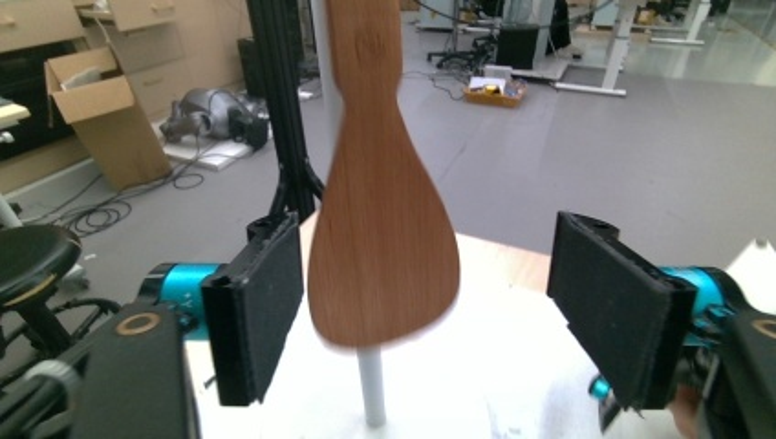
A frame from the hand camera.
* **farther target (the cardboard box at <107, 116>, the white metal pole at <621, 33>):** white metal pole
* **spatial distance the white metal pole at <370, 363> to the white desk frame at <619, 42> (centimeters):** 323.4
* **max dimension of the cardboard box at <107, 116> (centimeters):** 67.5
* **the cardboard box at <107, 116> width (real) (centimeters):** 29.1
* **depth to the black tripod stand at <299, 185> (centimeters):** 144.9
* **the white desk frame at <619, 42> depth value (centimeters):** 275.3
